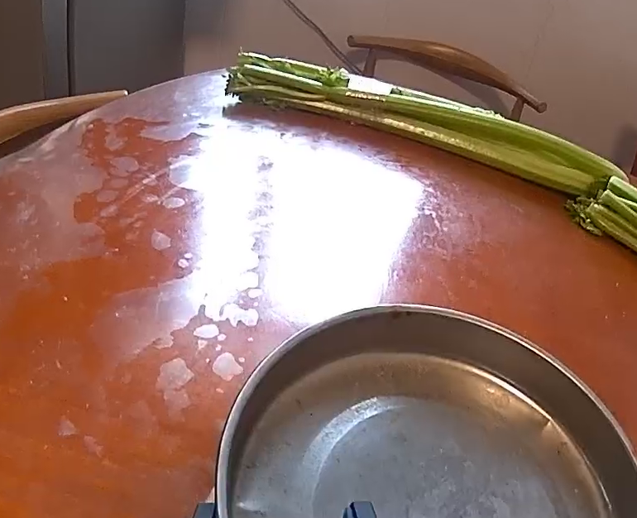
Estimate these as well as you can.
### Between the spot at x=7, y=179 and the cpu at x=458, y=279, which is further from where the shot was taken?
No cpu in view, so I can't say.

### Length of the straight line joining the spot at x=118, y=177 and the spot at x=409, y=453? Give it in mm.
275 mm

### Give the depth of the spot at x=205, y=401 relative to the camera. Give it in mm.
197 mm

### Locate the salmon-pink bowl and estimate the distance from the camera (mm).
I'd need a view that shows the salmon-pink bowl, and this one doesn't.

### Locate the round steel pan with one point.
x=445, y=470

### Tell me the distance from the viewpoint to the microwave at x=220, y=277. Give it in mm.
I can't spot any microwave.

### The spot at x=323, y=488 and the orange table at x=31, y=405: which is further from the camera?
The orange table at x=31, y=405

